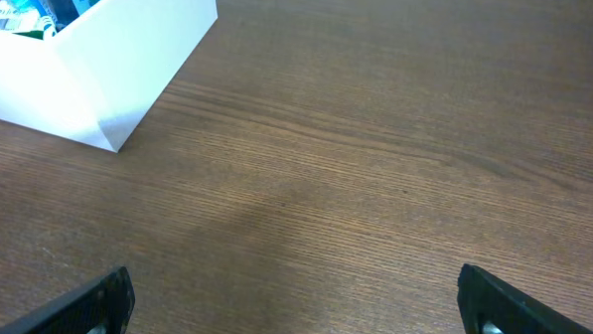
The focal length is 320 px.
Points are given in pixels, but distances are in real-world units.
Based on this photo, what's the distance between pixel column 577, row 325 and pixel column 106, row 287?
Approximately 105 millimeters.
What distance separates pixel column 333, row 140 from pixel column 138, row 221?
Approximately 152 millimeters.
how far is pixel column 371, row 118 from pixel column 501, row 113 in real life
Approximately 121 millimeters.
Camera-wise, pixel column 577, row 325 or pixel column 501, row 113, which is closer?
Pixel column 577, row 325.
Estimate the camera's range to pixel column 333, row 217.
Approximately 219 millimeters.
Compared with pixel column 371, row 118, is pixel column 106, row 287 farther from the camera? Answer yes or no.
No.
